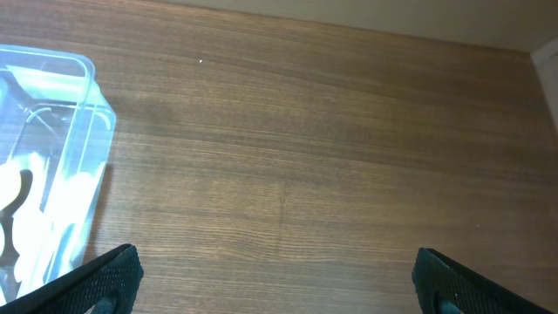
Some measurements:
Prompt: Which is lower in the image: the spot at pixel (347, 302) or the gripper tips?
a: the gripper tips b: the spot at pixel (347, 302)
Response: b

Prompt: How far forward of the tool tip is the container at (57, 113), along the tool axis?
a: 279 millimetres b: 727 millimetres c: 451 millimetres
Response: a

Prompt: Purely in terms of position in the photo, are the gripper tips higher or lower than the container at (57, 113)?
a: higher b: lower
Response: b

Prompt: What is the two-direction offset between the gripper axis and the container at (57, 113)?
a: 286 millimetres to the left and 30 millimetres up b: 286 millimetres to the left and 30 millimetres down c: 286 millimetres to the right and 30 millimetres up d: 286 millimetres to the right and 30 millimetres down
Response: b

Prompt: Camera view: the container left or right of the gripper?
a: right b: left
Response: b

